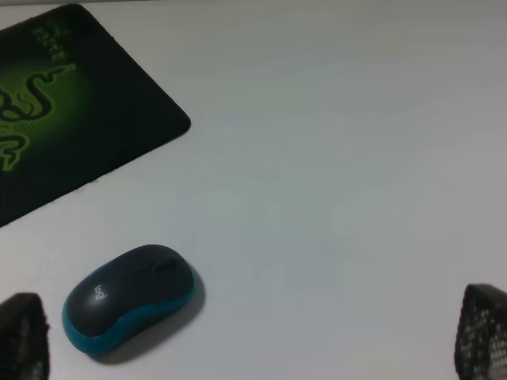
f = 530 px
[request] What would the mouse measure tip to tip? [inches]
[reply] 3.8 inches
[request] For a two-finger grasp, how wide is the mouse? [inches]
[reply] 2.2 inches
